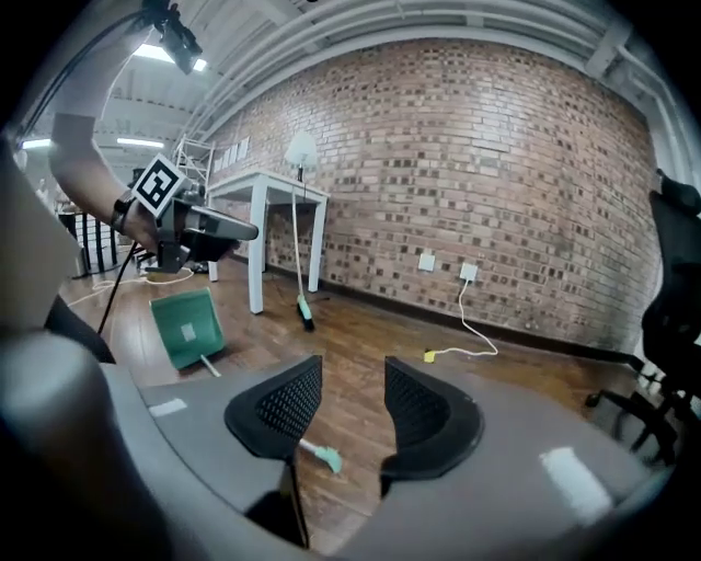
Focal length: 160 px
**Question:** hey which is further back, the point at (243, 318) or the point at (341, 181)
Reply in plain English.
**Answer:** That's the point at (341, 181).

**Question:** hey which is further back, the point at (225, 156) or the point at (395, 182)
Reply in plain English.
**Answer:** That's the point at (225, 156).

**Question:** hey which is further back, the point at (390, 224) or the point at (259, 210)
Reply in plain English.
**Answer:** That's the point at (390, 224).

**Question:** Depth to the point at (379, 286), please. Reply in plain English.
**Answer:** 1112 millimetres from the camera.

